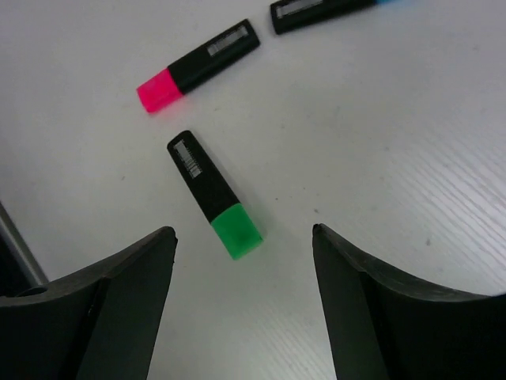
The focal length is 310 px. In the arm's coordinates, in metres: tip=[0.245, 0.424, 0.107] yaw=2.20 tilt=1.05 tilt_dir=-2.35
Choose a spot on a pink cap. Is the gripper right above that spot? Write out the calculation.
Pink cap: pixel (159, 91)
Going straight down, the gripper lands at: (275, 235)
Error right in the image ≈ -0.085 m
Error up in the image ≈ 0.110 m
Image right, in the arm's axes = (cos(yaw), sin(yaw)) = (cos(2.20), sin(2.20)) = (-0.589, 0.808)
Image up, in the arm's axes = (-sin(yaw), cos(yaw)) = (-0.808, -0.589)
Move = error right × image right + error up × image up = -0.085 × (-0.589, 0.808) + 0.110 × (-0.808, -0.589) = (-0.039, -0.133) m
New position = tip + move = (0.245, 0.424) + (-0.039, -0.133) = (0.206, 0.291) m
Length of the move = √((-0.039)² + (-0.133)²) = 0.139 m
Lined up (within 0.02 m)? 0.139 ≥ 0.02, so no
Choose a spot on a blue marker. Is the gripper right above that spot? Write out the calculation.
Blue marker: pixel (290, 15)
Going straight down, the gripper lands at: (275, 235)
Error right in the image ≈ 0.017 m
Error up in the image ≈ 0.153 m
Image right, in the arm's axes = (cos(yaw), sin(yaw)) = (cos(2.20), sin(2.20)) = (-0.589, 0.808)
Image up, in the arm's axes = (-sin(yaw), cos(yaw)) = (-0.808, -0.589)
Move = error right × image right + error up × image up = 0.017 × (-0.589, 0.808) + 0.153 × (-0.808, -0.589) = (-0.134, -0.076) m
New position = tip + move = (0.245, 0.424) + (-0.134, -0.076) = (0.111, 0.348) m
Length of the move = √((-0.134)² + (-0.076)²) = 0.154 m
Lined up (within 0.02 m)? 0.154 ≥ 0.02, so no
